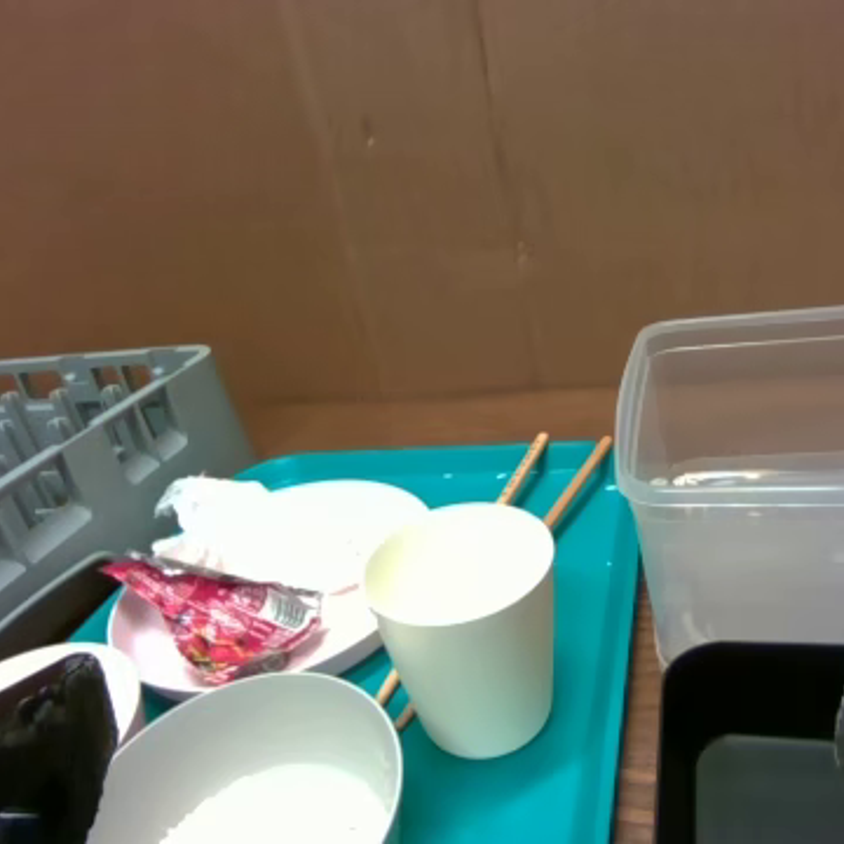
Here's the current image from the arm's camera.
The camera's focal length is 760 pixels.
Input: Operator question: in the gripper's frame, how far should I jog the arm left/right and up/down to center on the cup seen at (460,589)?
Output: left: 0.6 cm, down: 13.8 cm
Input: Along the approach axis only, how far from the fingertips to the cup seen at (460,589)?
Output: 20.4 cm
